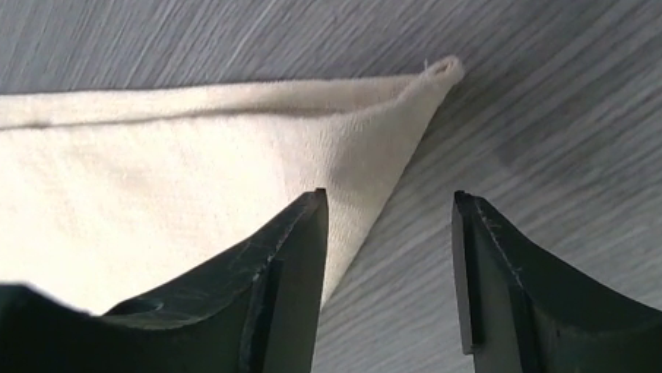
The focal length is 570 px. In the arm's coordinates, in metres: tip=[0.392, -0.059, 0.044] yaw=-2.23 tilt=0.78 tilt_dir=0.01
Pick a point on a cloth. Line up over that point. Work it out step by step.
Cloth: at (88, 198)
Where the gripper would land: (442, 179)
Offset right in the image ~ -0.190 m
Offset up in the image ~ -0.046 m
Image right, in the arm's axes = (cos(yaw), sin(yaw)) = (cos(-2.23), sin(-2.23)) = (-0.612, -0.790)
Image up, in the arm's axes = (-sin(yaw), cos(yaw)) = (0.790, -0.612)
Move = offset right * image right + offset up * image up = -0.190 * (-0.612, -0.790) + (-0.046) * (0.790, -0.612) = (0.080, 0.178) m
Goal = tip + move = (0.392, -0.059) + (0.080, 0.178) = (0.472, 0.119) m
Distance to move = sqrt(0.080**2 + 0.178**2) = 0.195 m
Lined up before moving (within 0.02 m)? 0.195 >= 0.02, so no
